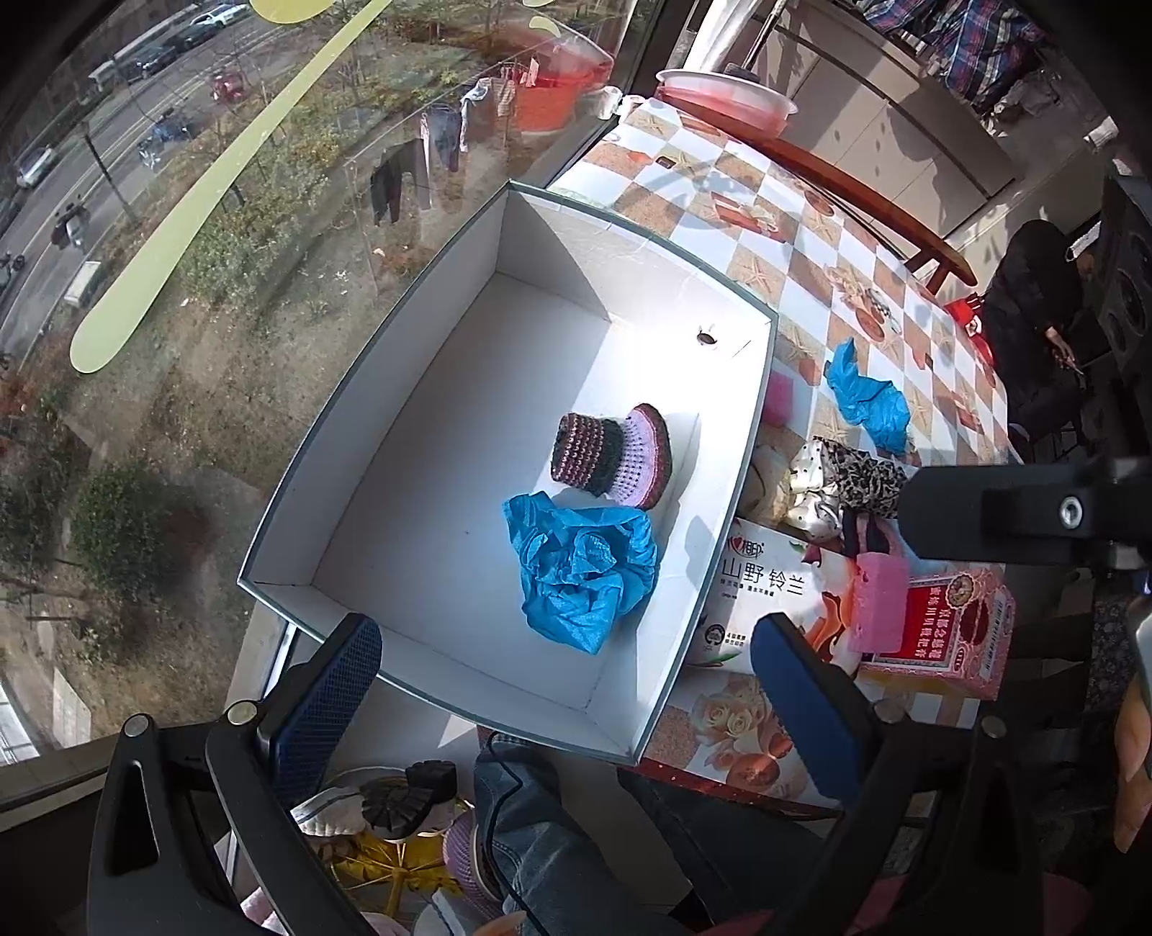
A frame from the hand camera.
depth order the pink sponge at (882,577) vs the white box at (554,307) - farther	The white box.
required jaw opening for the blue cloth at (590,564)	0.085 m.
